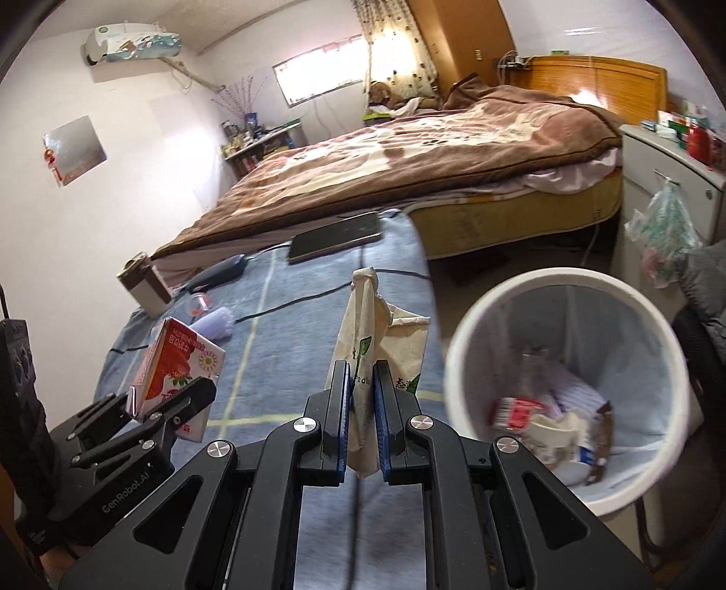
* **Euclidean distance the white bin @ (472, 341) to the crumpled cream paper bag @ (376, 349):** 149 mm.
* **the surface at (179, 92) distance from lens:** 1549 mm.
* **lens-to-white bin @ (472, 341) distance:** 231 mm.
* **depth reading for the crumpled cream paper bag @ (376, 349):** 117 mm.
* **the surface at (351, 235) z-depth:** 421 mm.
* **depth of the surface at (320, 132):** 2444 mm.
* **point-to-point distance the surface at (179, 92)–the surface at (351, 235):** 2568 mm.
